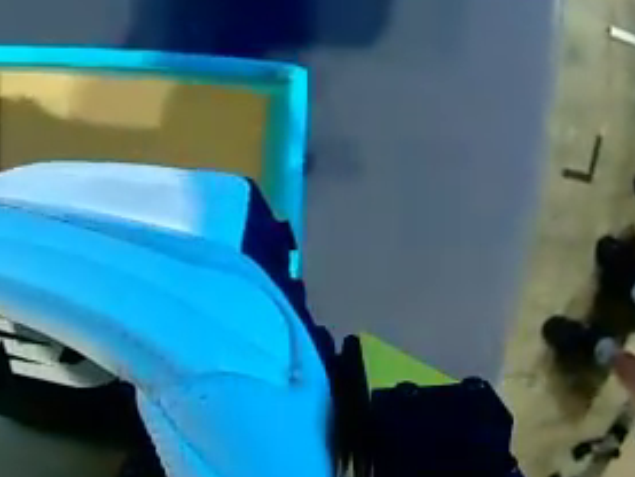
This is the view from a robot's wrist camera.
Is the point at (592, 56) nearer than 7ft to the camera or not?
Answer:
Yep
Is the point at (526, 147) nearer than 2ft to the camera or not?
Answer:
Yep
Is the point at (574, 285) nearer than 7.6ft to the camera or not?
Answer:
Yep
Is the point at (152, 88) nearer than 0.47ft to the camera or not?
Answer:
Nope
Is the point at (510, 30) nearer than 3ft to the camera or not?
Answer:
Yep
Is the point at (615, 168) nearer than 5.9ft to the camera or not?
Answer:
Yep
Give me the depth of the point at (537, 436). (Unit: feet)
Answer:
5.3ft
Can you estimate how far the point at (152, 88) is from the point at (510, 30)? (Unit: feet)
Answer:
0.9ft
